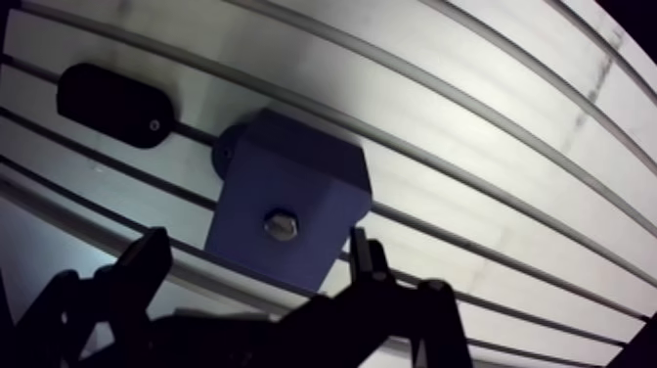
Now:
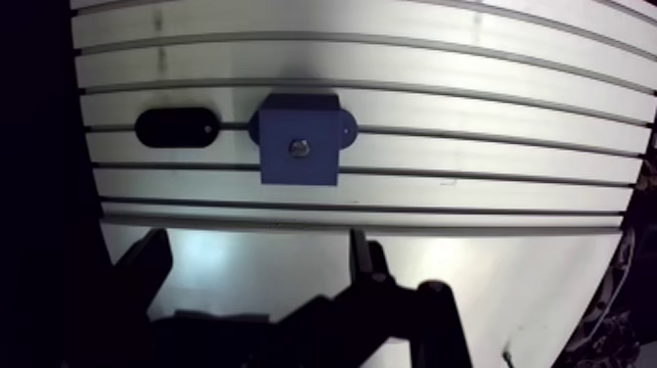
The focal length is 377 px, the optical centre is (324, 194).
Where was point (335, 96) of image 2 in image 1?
[359, 150]
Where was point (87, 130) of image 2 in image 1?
[6, 61]
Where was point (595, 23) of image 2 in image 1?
out of view
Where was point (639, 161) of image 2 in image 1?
[641, 322]
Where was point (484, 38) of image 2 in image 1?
[575, 148]
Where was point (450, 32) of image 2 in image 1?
[541, 123]
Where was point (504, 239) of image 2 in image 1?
out of view
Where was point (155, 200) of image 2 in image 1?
[62, 187]
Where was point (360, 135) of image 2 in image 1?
[369, 214]
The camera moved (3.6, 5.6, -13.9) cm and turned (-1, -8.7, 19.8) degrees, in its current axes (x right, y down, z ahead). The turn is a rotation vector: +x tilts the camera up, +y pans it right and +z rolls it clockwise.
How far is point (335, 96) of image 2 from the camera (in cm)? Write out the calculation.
Same point in image 1: (359, 150)
Lens distortion: small
With the camera's turn undone = (359, 150) rotated by (1, 8.7, -19.8) degrees = (398, 123)
Parallax in x = 398 - 335 = 63 px
Pixels from centre = 398 - 324 = 74 px
Depth = (focal length * move right - pixels from centre * move ahead) / parallax = (377 * 3.6 - 74 * (-13.9)) / 63 = (1357.2 - (-1028.6)) / 63 = 2385.8 / 63 = 37.9 cm
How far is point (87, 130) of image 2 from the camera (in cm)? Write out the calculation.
Same point in image 1: (6, 61)
Lens distortion: too large to triangulate
Depth by eye ≈ 40.9 cm
